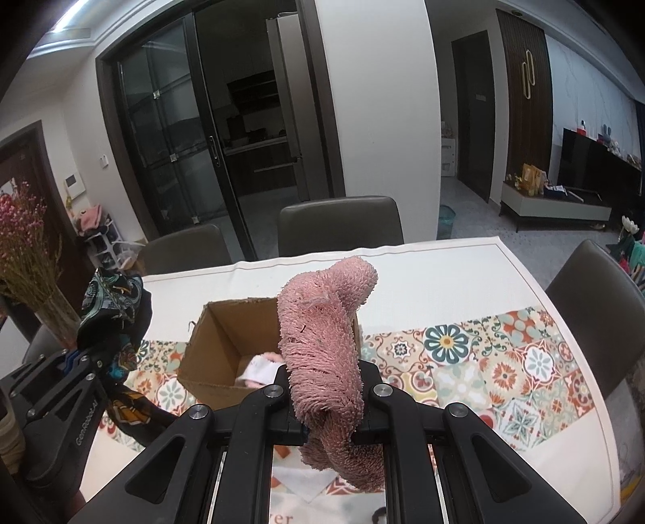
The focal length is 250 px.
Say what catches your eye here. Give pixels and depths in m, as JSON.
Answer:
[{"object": "pink shaggy cloth", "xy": [319, 343], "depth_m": 0.080}]

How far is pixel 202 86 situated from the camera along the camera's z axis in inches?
40.83

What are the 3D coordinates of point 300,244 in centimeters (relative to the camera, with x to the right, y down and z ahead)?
(-7.6, -10.2, 75.0)

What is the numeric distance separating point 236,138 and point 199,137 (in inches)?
93.44

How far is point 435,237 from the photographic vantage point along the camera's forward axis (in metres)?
1.600

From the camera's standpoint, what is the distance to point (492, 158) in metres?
2.193

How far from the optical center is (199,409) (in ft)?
0.215

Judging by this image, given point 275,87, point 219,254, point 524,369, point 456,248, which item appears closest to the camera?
point 524,369

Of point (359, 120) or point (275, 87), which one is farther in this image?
point (275, 87)

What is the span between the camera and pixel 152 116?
1116 mm

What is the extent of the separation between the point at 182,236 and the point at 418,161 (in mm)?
1275

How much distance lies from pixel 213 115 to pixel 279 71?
498 millimetres

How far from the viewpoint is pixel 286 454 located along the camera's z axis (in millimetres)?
306

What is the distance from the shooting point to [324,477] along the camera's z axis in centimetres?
27.1

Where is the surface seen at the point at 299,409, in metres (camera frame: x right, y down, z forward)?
(-0.008, 0.040, 0.068)

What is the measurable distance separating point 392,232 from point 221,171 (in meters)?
1.248

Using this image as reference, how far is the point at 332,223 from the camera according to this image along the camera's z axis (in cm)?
72.8

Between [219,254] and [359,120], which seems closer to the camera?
[219,254]
